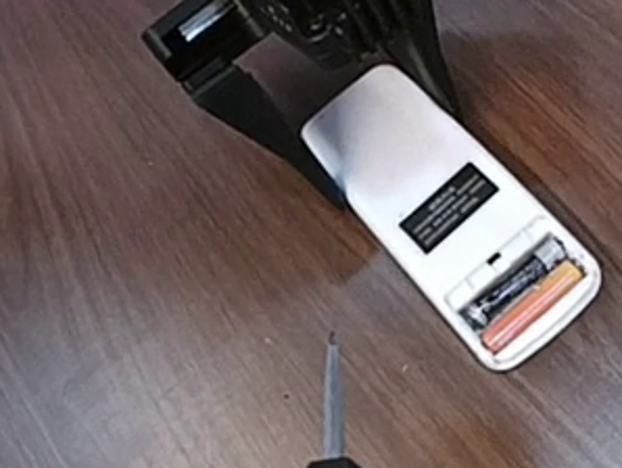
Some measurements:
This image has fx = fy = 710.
- does the surface at x=111, y=184 sit further than 0.27 m away from the lens
a: No
b: Yes
- b
- Depth order question: does the surface at x=224, y=255 come after the surface at x=529, y=466 going away from the camera?
a: Yes
b: No
- a
- the depth at the surface at x=216, y=130?
a: 0.338 m
b: 0.662 m
- a
